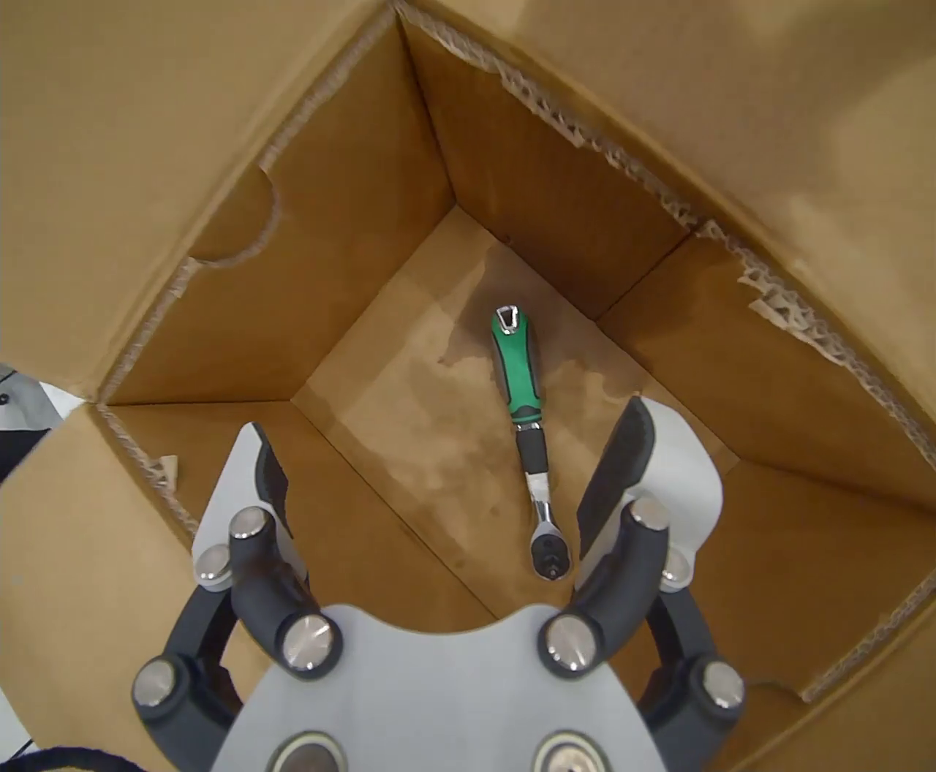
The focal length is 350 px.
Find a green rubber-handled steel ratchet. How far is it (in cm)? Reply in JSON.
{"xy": [515, 344], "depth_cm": 25.1}
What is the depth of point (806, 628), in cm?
13.2
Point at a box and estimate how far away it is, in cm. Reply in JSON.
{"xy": [284, 218], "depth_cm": 17.1}
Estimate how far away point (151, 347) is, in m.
0.162
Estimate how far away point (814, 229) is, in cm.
9.5
